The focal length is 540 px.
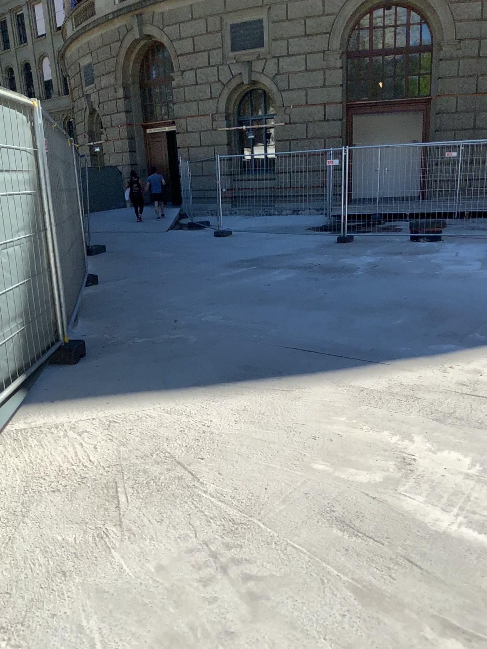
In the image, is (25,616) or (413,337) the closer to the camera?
(25,616)

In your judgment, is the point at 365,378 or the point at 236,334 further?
the point at 236,334

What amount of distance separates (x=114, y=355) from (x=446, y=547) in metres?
3.08

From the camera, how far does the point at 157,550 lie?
2.13m

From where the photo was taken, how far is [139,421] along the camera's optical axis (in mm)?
3256

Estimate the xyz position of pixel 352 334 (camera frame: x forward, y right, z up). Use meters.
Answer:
(4.72, 0.95, -0.11)

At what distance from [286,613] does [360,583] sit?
0.99 feet

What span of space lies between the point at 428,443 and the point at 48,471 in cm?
198

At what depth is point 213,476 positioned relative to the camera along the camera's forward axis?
2.64 meters

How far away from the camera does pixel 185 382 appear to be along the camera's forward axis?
3.83 metres

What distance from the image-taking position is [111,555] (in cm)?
211

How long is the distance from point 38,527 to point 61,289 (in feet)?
8.49

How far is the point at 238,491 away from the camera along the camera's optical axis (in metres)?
2.51

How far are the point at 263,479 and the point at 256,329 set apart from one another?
2.45 metres

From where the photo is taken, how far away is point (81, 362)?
430 cm

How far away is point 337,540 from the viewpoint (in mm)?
2160

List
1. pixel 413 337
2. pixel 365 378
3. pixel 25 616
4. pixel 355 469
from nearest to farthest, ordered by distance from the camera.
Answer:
pixel 25 616 < pixel 355 469 < pixel 365 378 < pixel 413 337

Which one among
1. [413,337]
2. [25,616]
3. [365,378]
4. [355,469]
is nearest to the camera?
[25,616]

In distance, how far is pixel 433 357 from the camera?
13.6ft

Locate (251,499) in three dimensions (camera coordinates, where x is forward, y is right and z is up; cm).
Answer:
(245, 3, -80)

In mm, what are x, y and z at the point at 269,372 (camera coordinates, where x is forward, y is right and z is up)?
(3979, 180, -370)

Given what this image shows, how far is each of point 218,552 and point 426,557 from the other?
0.79 meters
